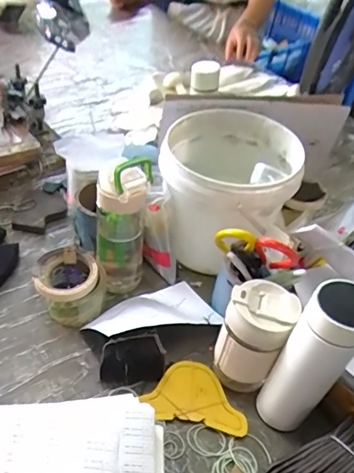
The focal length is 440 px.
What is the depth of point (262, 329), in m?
0.540
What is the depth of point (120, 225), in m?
0.617
